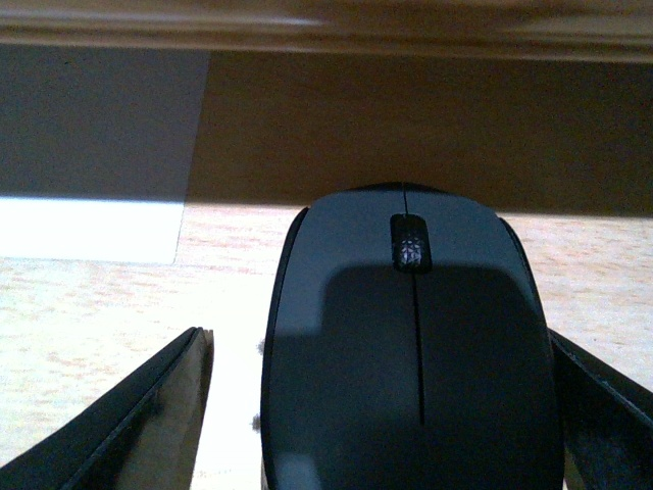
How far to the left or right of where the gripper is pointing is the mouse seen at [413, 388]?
8 mm right
